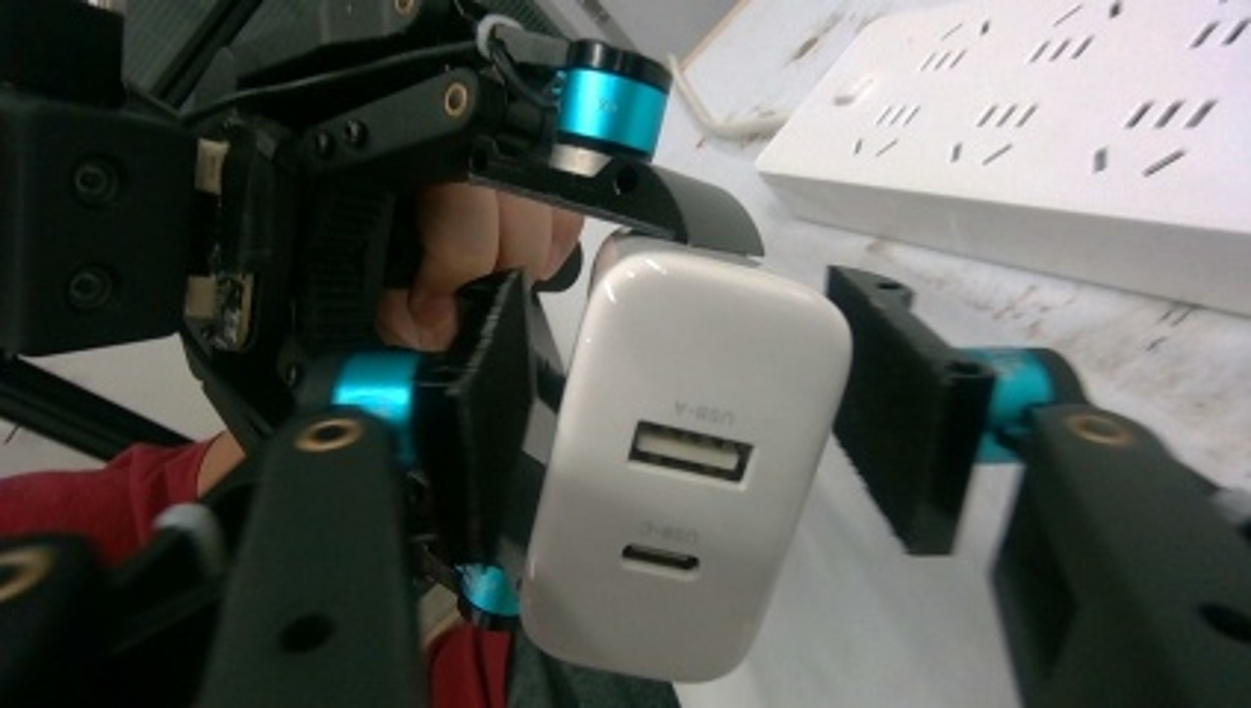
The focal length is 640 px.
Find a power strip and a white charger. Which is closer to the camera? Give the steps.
Power strip: pixel (1019, 134), depth ≈ 17.7 cm
White charger: pixel (715, 346), depth ≈ 7.8 cm
Depths: 7.8 < 17.7
Closer: white charger
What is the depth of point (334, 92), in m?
0.122
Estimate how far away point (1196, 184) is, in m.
0.134
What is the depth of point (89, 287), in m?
0.120
